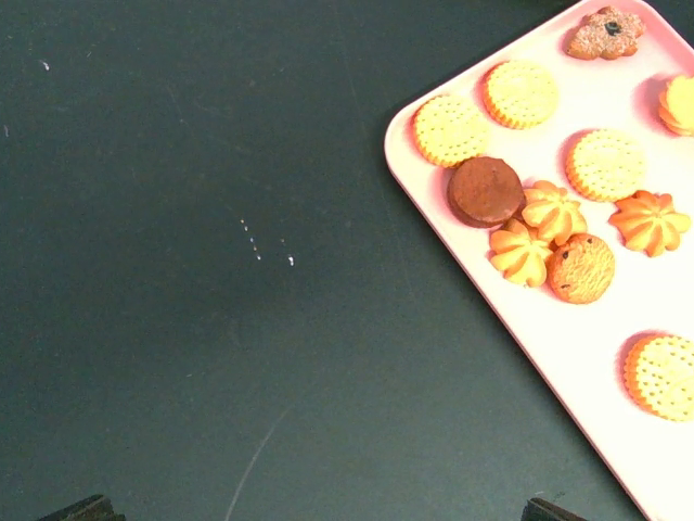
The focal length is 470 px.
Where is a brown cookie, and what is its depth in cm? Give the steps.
Pixel: (579, 266)
Edges: (581, 233), (581, 303)
Size in pixels = 303 - 233 = 70 px
Real size ≈ 4.1 cm
Depth = focal length × real size / size in pixels = 470 × 4.1 / 70 = 27.5 cm
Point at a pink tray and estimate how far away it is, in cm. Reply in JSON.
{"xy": [691, 469], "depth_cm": 26.4}
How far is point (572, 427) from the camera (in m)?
0.272
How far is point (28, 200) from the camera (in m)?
0.310
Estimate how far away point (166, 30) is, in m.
0.339
